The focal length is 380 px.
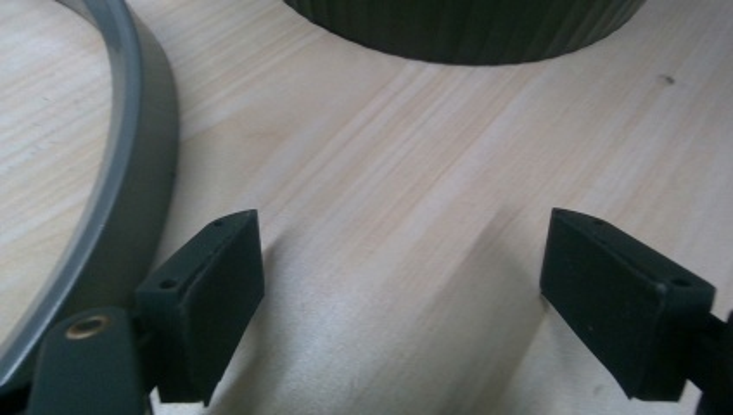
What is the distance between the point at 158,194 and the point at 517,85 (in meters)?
0.13

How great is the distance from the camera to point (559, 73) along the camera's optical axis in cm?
14.5

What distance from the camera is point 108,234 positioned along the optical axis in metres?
0.09

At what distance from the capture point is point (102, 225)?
0.286 feet

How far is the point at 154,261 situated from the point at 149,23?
106 mm

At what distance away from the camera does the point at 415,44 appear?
0.14m

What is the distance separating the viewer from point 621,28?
15.9cm

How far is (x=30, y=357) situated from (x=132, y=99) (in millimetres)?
67

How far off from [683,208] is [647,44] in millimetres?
79

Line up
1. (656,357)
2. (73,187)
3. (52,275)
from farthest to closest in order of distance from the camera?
1. (73,187)
2. (52,275)
3. (656,357)

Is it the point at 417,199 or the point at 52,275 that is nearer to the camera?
the point at 52,275

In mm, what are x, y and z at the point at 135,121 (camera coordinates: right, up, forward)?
(-62, 23, 100)

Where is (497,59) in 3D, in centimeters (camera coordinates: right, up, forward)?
(5.0, 5.6, 14.2)

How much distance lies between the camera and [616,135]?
13.3 centimetres

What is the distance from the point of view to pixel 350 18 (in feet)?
0.46

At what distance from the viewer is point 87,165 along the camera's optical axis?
12.0 centimetres

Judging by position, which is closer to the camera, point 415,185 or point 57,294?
point 57,294

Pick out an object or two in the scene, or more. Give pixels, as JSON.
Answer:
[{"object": "ring", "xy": [130, 173]}]
